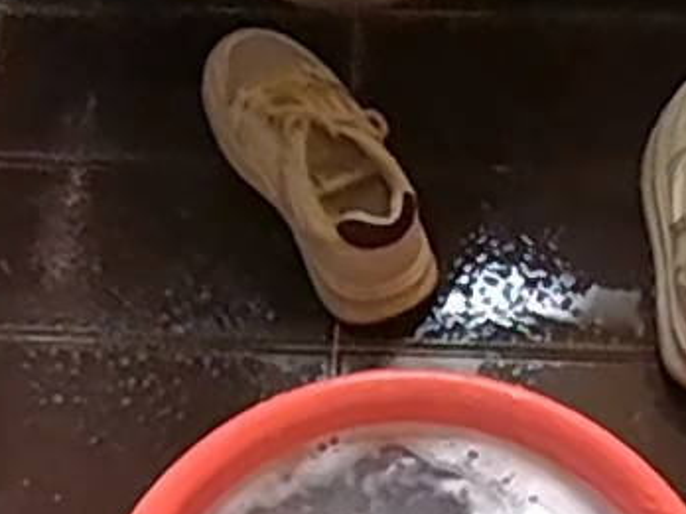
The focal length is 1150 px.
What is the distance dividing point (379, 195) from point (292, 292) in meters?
0.104

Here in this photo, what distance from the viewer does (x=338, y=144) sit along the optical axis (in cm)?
80.4

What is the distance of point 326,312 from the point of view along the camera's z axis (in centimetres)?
84.5

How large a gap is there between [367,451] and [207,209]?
27.4cm

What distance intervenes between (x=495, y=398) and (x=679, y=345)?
172 millimetres

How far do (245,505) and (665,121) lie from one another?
0.434m

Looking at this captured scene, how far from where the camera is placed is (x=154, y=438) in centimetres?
79.7

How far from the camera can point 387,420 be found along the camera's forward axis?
0.690 m

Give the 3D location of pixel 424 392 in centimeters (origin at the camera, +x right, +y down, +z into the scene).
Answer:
(4.9, 8.1, 68.6)

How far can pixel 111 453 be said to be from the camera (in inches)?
31.33

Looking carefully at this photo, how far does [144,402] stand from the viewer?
813 mm

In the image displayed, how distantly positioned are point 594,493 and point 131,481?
0.318 metres

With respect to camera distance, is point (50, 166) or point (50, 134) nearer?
point (50, 166)

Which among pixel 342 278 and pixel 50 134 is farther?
pixel 50 134

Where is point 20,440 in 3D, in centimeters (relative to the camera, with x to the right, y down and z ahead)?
(-22.6, 12.9, 80.5)

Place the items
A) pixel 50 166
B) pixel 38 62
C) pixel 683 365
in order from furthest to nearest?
pixel 38 62 > pixel 50 166 > pixel 683 365

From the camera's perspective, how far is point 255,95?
0.842 meters

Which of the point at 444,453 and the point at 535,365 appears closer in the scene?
the point at 444,453

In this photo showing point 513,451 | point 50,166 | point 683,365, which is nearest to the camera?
point 513,451

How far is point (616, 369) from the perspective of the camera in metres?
0.830

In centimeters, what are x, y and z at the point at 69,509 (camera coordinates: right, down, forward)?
(-18.6, 17.2, 77.7)

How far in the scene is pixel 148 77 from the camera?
40.77 inches

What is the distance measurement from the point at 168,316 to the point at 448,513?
0.277 meters
